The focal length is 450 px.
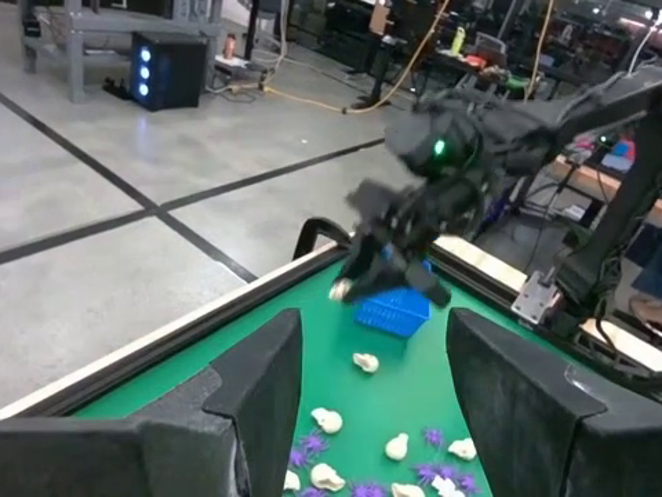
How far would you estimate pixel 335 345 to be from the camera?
620 mm

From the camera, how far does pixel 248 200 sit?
2.571 m

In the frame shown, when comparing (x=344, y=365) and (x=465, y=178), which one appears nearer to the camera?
(x=465, y=178)

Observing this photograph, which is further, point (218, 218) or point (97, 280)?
point (218, 218)

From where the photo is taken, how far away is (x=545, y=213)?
2.718 meters

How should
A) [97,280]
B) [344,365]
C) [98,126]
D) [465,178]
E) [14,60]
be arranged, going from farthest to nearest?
1. [14,60]
2. [98,126]
3. [97,280]
4. [344,365]
5. [465,178]

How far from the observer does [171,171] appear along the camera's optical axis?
8.554 ft

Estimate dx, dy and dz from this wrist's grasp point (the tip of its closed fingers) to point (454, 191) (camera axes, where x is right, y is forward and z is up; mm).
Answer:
(118, 356, 80)

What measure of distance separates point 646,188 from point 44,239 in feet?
6.665

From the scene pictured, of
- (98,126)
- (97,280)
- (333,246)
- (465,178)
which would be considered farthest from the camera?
(98,126)

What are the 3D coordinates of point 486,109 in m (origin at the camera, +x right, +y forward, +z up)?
(0.169, 0.485, 0.151)

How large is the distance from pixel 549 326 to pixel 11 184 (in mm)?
2342

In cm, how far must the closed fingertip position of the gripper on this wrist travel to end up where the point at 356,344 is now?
53.8

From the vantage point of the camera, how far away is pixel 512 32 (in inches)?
146.70

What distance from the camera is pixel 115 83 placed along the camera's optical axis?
10.785 feet

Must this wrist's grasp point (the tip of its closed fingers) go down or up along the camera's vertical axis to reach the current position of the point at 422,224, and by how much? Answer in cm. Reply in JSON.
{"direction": "up", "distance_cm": 4.5}

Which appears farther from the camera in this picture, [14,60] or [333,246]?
[14,60]

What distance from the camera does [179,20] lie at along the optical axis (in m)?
3.362

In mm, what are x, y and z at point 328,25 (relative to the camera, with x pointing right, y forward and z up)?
(-23, 5284, 2638)

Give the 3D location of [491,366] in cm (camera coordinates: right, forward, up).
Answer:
(3.0, 8.2, -2.2)

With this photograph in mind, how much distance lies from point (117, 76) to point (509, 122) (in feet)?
12.015

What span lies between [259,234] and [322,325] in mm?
1709

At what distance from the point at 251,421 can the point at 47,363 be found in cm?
159.2

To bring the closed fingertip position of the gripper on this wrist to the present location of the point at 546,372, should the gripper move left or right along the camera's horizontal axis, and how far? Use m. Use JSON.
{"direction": "right", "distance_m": 0.024}

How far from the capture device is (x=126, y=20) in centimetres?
304.7

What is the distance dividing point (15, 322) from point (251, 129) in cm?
240.8

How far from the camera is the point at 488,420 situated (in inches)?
3.27
